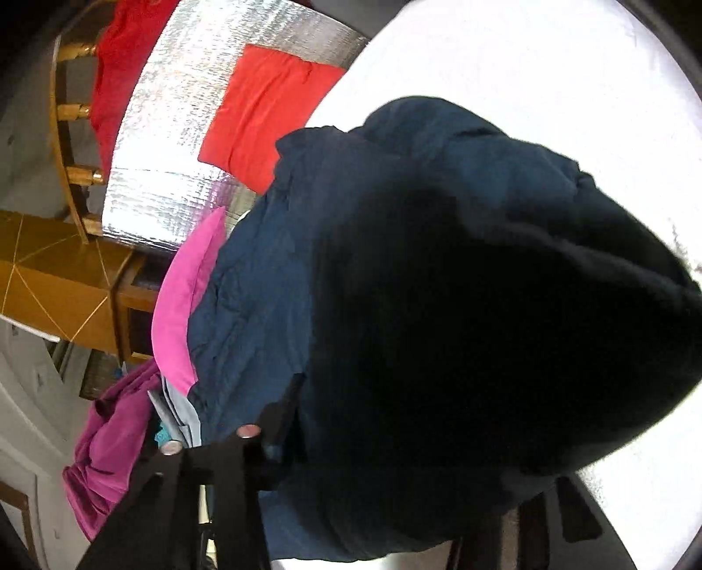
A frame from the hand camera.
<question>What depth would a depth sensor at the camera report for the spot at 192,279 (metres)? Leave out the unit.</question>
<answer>0.447</answer>
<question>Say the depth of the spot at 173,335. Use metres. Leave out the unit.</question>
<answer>0.453</answer>
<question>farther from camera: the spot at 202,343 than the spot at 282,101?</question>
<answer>No.</answer>
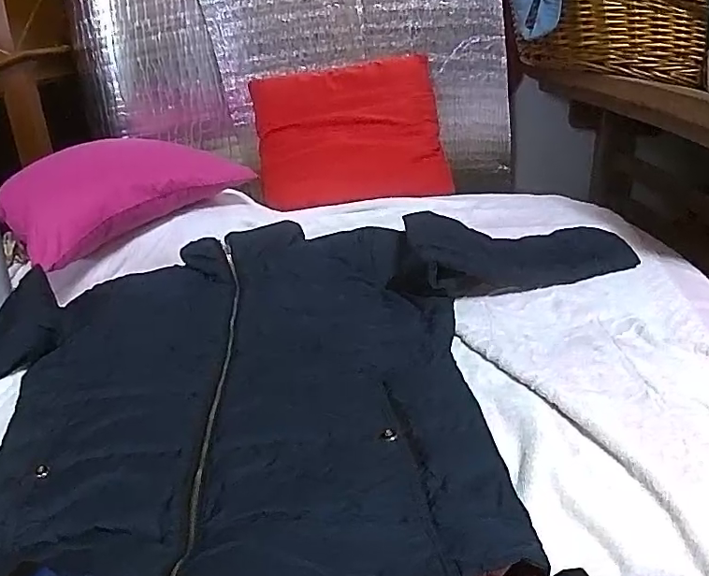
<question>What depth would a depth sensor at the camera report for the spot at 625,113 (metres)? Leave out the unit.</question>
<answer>0.890</answer>
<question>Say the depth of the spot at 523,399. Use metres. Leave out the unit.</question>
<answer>0.497</answer>
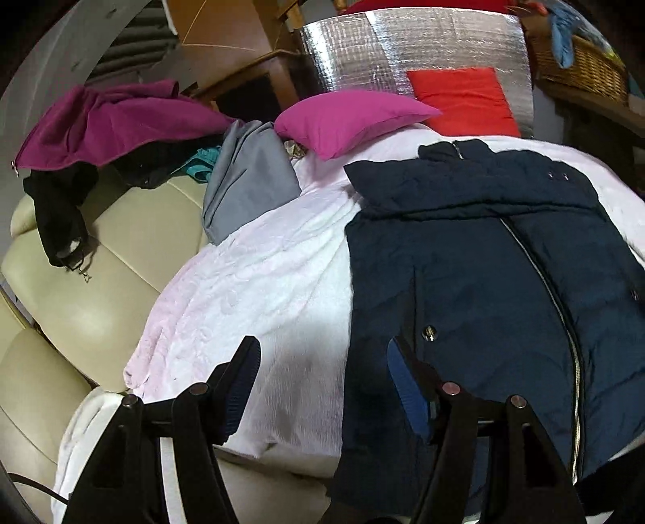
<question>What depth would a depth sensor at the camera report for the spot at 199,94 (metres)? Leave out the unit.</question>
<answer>0.714</answer>
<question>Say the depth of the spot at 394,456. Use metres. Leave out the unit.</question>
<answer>0.151</answer>
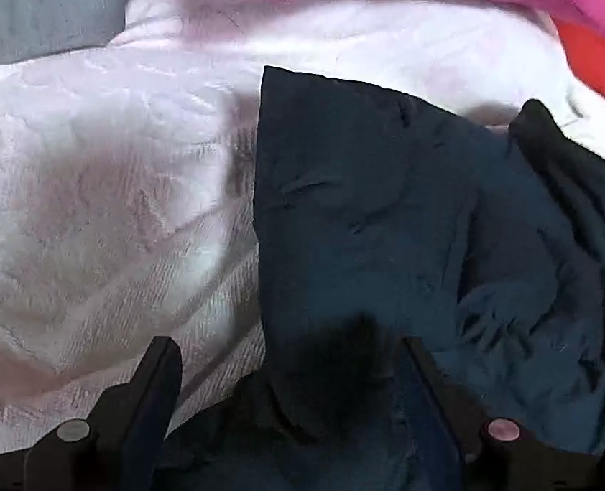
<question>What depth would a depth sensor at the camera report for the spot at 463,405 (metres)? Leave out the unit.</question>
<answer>0.080</answer>
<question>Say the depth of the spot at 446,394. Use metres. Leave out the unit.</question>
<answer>0.085</answer>
